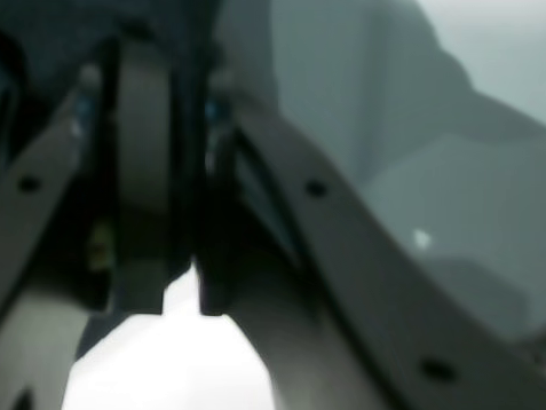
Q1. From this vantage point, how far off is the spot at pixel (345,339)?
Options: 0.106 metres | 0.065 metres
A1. 0.065 metres

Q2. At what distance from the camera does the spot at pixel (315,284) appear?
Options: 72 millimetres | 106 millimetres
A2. 72 millimetres

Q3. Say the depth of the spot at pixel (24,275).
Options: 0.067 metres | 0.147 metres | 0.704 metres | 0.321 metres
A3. 0.067 metres

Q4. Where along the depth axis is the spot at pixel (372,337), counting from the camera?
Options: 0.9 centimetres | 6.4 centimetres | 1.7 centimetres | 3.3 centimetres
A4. 6.4 centimetres

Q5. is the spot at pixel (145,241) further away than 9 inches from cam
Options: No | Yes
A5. No

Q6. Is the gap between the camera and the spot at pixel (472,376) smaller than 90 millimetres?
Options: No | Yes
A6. Yes

